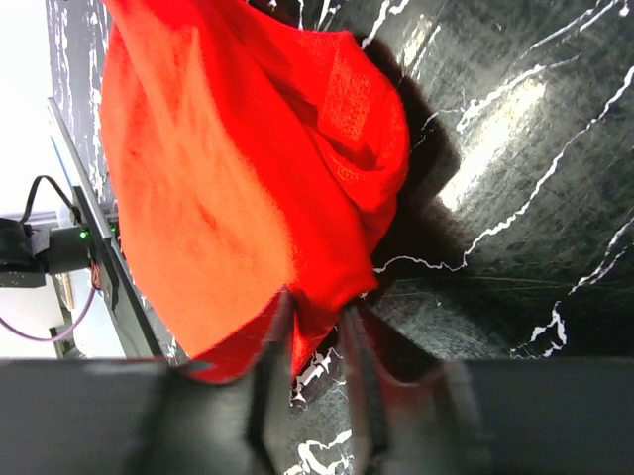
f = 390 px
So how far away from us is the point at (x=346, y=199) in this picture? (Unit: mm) 138 mm
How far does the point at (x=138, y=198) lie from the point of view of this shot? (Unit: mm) 244 mm
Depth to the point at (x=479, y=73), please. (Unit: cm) 11.2 cm
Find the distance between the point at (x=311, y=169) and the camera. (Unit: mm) 142 mm
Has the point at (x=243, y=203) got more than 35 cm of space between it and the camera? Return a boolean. false
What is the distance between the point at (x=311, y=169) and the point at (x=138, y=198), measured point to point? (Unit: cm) 15.2 cm
